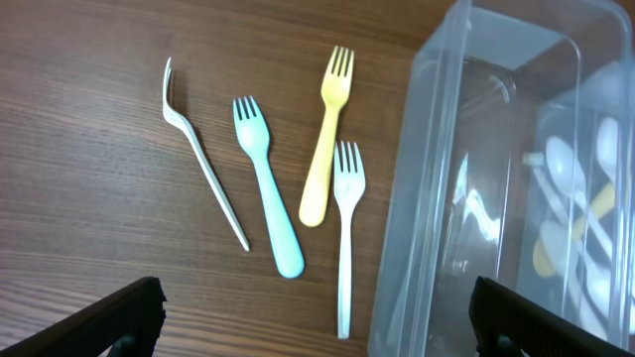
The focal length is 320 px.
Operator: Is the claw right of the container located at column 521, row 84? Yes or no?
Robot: No
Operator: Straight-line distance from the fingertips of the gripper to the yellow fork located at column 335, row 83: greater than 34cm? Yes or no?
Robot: No
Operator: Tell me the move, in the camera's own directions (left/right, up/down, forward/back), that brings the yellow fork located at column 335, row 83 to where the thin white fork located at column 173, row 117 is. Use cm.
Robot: Left by 13.3cm, down by 3.5cm, back by 2.9cm
